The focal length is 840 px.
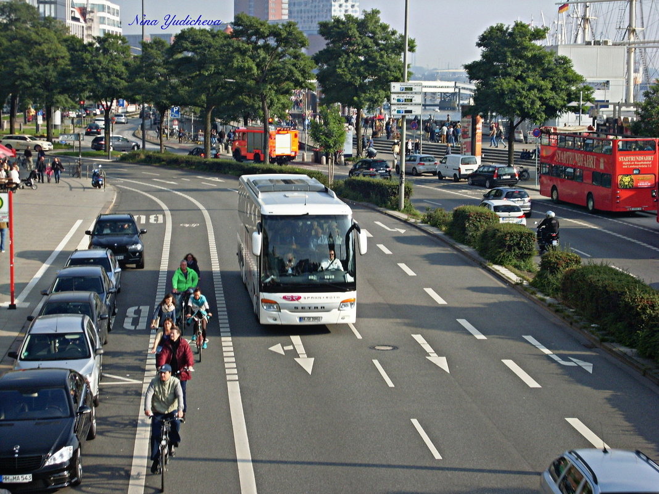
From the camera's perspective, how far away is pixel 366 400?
48.2ft

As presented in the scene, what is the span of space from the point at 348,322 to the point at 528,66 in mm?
43382

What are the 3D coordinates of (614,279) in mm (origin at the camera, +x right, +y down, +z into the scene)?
(6585, 742, 19516)

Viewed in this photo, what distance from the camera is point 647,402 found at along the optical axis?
14867 mm

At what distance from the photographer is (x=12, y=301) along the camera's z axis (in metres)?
22.1

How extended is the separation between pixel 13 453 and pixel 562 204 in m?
40.4

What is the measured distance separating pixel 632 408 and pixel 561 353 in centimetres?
345

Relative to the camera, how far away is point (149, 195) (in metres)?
49.5

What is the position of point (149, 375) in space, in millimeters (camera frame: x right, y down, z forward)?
(-3494, 2505, 16391)

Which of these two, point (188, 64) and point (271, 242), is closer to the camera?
point (271, 242)

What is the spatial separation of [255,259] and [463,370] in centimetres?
557

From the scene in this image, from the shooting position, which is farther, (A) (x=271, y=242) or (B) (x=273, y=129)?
(B) (x=273, y=129)

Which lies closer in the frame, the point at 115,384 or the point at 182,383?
the point at 182,383

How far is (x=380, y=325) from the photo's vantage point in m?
19.9

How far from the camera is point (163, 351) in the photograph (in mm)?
13531

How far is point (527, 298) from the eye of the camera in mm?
23047

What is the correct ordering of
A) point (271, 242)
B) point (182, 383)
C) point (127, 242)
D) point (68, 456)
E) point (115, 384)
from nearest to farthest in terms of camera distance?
point (68, 456), point (182, 383), point (115, 384), point (271, 242), point (127, 242)

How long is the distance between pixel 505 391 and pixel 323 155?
59.8 metres

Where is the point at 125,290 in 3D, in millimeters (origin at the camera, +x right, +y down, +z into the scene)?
(-5849, 1256, 24203)

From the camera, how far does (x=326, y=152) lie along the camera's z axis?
50688mm

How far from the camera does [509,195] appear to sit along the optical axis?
40.7 metres

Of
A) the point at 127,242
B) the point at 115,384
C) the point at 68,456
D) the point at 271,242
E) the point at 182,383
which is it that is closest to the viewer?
the point at 68,456

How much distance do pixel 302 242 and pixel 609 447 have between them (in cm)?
829
